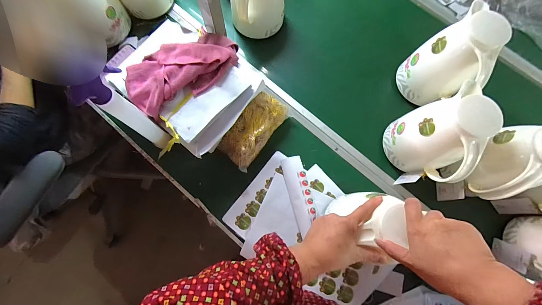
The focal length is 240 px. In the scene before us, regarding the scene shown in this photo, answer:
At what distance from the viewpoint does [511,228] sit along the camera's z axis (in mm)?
586

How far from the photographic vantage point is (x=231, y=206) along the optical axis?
570 mm

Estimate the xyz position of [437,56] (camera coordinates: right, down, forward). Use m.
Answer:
(0.369, -0.213, 0.551)

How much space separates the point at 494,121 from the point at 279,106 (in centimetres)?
41.0

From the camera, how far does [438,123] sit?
469 mm

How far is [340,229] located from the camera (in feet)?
1.257

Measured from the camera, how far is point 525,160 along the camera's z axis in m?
0.453

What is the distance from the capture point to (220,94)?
0.501m

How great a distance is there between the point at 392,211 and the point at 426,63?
40.0 centimetres

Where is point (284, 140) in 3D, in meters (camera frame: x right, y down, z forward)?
(0.033, -0.032, 0.630)

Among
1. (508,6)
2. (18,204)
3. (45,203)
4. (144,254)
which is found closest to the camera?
(18,204)

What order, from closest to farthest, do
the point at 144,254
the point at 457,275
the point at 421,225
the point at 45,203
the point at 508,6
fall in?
the point at 457,275
the point at 421,225
the point at 45,203
the point at 508,6
the point at 144,254

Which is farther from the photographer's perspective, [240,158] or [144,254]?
[144,254]

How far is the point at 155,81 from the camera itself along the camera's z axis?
18.75 inches

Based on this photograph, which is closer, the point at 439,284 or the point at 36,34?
the point at 439,284

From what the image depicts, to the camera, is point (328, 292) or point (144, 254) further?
point (144, 254)

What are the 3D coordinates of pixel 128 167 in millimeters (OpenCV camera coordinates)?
(-608, 62, 1022)

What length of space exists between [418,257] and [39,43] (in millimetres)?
886

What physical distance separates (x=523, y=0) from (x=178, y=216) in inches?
59.94

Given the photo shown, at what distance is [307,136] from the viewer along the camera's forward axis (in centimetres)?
62.6

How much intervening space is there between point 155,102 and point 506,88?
0.927m

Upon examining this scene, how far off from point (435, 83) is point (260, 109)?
0.423 m

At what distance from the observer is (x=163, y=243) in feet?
3.846
